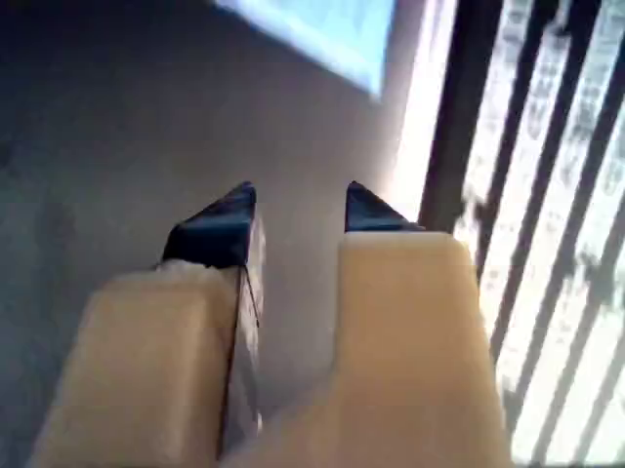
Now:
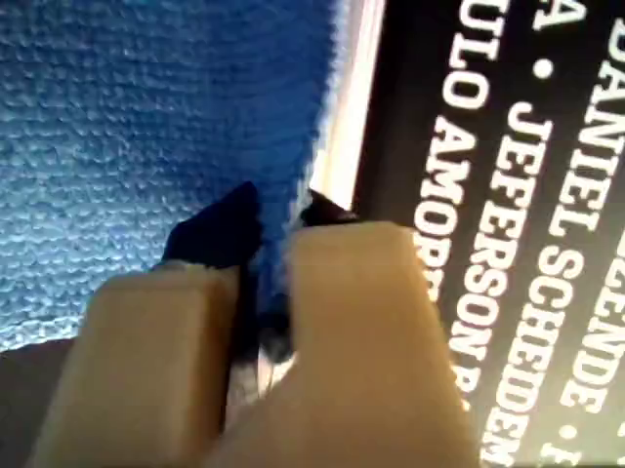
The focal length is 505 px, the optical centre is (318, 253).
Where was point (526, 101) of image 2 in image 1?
[548, 45]
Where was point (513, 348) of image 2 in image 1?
[541, 213]
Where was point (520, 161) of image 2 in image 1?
[544, 84]
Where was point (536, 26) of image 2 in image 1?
out of view
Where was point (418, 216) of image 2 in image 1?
[478, 125]
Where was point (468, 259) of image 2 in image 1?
[511, 152]
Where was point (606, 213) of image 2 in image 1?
[602, 116]
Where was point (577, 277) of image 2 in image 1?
[583, 160]
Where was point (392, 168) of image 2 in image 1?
[461, 93]
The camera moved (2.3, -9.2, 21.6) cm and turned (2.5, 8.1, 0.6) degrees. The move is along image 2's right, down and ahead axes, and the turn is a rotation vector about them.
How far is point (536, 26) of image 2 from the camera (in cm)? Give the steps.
Same point in image 1: out of view, so can't triangulate
Estimated depth ≈ 30.3 cm
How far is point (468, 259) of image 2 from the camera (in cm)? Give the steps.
Same point in image 1: (511, 152)
Lens distortion: small
Corrected for the turn = (511, 152) rotated by (-2.5, -8.1, -0.6) degrees = (431, 177)
Disparity in y = 177 − 259 = -82 px
Pixels from centre = 177 − 253 = -76 px
Depth = (focal length × move down − pixels from centre × move ahead) / disparity = (505 × (-9.2) − (-76) × 21.6) / (-82) = (-4646 − (-1641.6)) / (-82) = -3004.4 / (-82) = 36.6 cm
